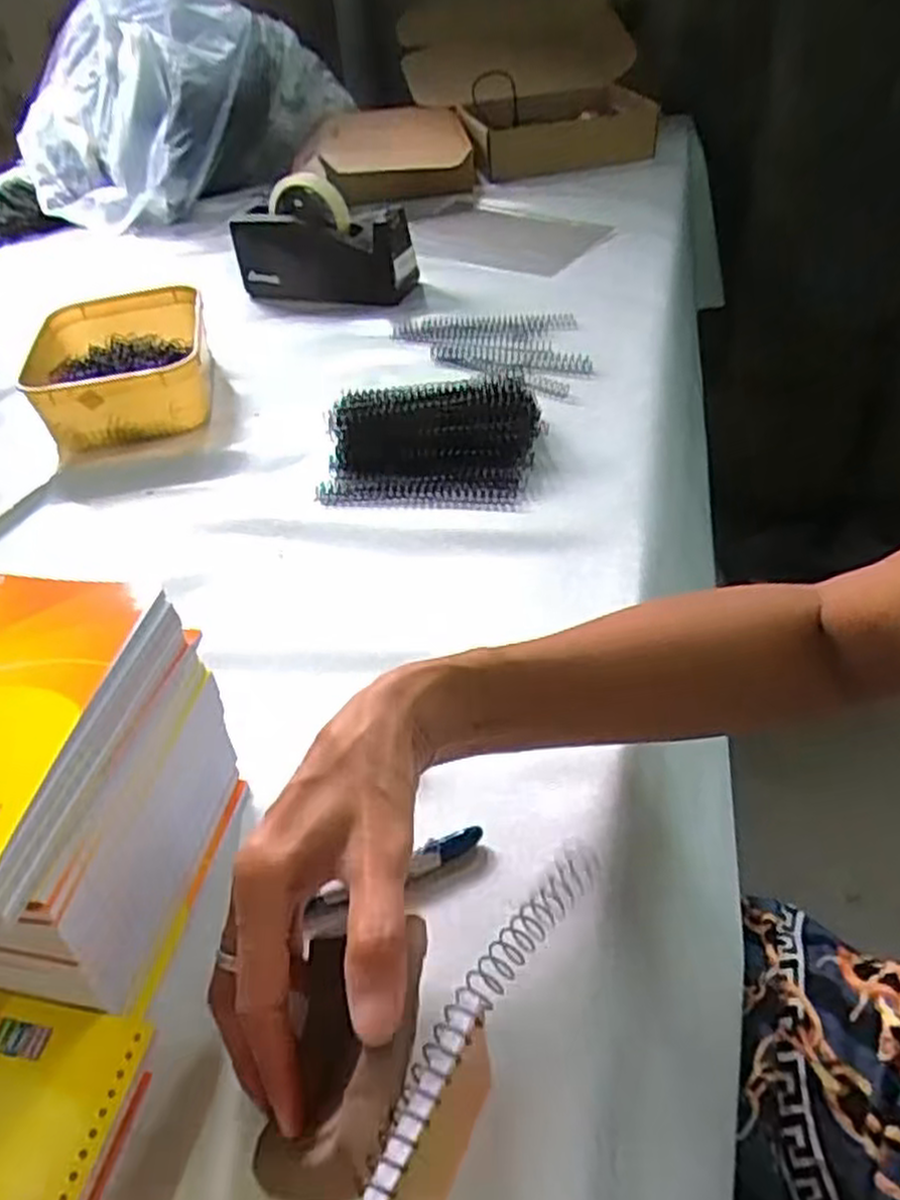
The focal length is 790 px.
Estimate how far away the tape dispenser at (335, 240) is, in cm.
89.6
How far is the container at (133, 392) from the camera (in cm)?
76.5
